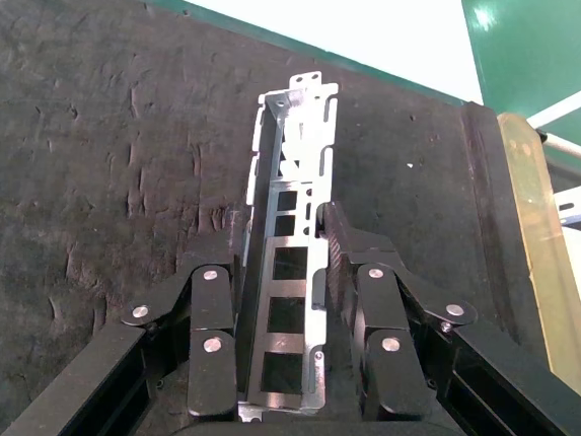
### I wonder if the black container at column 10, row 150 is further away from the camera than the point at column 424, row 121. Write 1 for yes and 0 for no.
0

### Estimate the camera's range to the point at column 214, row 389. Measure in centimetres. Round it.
Approximately 8 centimetres.

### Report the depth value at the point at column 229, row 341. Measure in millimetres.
Roughly 94 millimetres from the viewpoint.

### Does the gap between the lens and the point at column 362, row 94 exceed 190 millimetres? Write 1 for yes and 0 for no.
1

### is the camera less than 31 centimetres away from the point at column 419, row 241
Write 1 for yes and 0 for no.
1

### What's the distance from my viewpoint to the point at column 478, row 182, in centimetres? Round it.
Maybe 27 centimetres.

